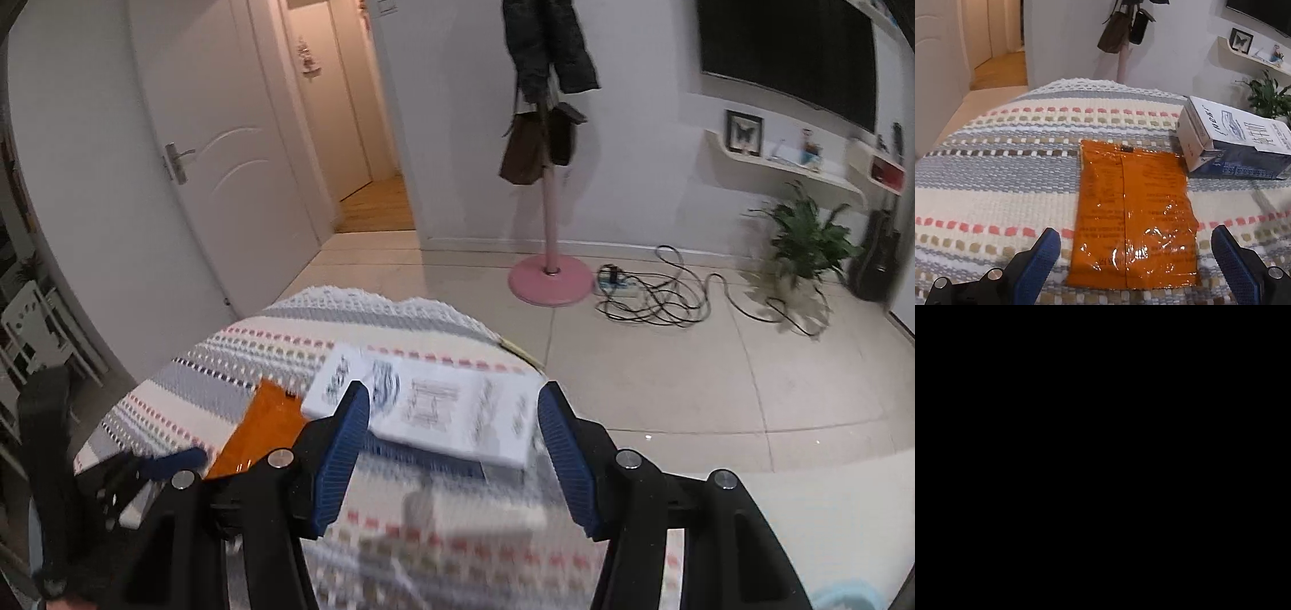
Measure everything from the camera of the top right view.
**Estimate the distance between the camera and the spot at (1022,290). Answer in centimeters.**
around 6.6 centimeters

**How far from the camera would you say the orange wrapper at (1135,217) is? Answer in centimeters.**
around 12.7 centimeters

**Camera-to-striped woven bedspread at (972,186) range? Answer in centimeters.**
around 14.9 centimeters

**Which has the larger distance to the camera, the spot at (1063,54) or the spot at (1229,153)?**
the spot at (1063,54)

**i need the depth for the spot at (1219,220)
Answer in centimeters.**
around 13.9 centimeters

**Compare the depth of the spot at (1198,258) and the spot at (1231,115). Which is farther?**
the spot at (1231,115)

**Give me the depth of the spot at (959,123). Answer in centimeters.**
around 146.4 centimeters

